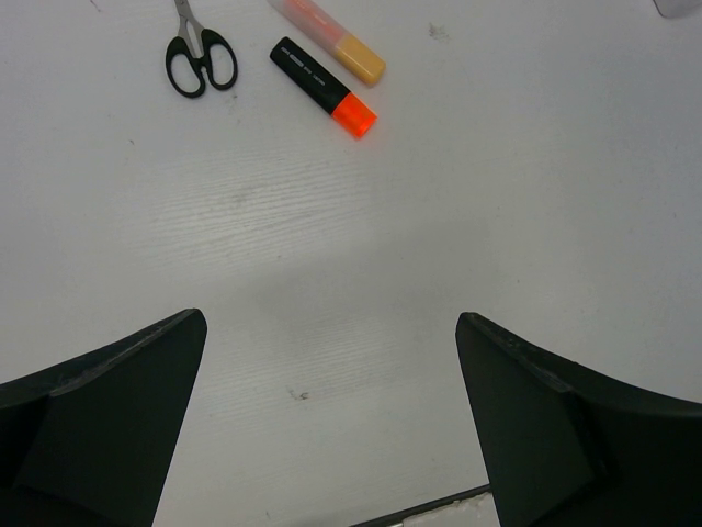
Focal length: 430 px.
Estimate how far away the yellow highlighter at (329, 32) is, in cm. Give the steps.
True span ≈ 2.3 cm
Endpoints: (320, 44), (337, 23)
Span in the image = √((337 - 320)² + (44 - 23)²) = 27 px
Depth = focal length × true span / span in the image = 430 × 2.3 / 27 = 36.6 cm
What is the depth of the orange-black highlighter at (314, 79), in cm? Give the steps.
True span ≈ 10.4 cm
Endpoints: (277, 46), (368, 128)
Span in the image = √((368 - 277)² + (128 - 46)²) = 122 px
Depth = focal length × true span / span in the image = 430 × 10.4 / 122 = 36.7 cm
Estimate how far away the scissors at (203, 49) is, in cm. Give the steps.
True span ≈ 5.3 cm
Endpoints: (167, 49), (230, 49)
Span in the image = 230 - 167 = 63 px
Depth = focal length × true span / span in the image = 430 × 5.3 / 63 = 36.2 cm
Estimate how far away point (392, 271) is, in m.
0.399
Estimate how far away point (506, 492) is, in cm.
10.6
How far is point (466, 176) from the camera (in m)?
0.403
